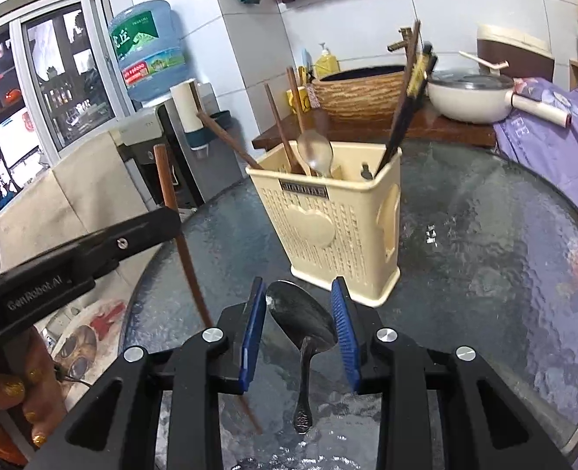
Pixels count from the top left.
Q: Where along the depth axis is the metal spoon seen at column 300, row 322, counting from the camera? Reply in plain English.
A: The depth of the metal spoon seen at column 300, row 322 is 0.112 m.
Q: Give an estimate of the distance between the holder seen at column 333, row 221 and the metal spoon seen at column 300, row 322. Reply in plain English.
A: The actual distance between the holder seen at column 333, row 221 and the metal spoon seen at column 300, row 322 is close to 0.132 m.
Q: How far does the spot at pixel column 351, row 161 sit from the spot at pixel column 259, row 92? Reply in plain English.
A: As the crow flies, the spot at pixel column 259, row 92 to the spot at pixel column 351, row 161 is 0.826 m.
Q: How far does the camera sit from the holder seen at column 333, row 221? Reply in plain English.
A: The holder seen at column 333, row 221 sits 0.230 m from the camera.
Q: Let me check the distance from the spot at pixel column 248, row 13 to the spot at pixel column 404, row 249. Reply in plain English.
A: The distance of the spot at pixel column 248, row 13 from the spot at pixel column 404, row 249 is about 1.021 m.
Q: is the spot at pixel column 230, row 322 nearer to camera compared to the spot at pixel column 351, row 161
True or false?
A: true
